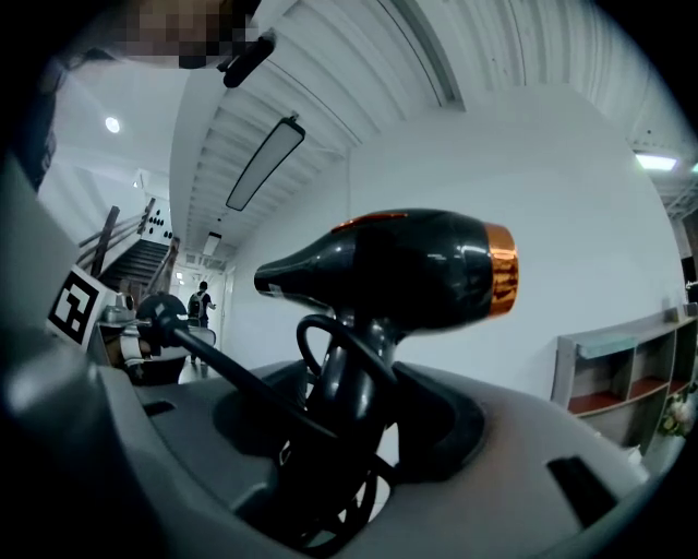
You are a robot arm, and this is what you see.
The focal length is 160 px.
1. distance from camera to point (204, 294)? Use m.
2.524 m.
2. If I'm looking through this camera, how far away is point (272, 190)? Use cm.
172.0 cm.
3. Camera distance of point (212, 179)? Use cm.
138.6 cm.
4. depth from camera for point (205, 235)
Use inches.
98.2 in.
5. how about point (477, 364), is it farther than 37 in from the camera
No.
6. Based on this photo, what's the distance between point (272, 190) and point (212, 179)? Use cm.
74.0 cm.
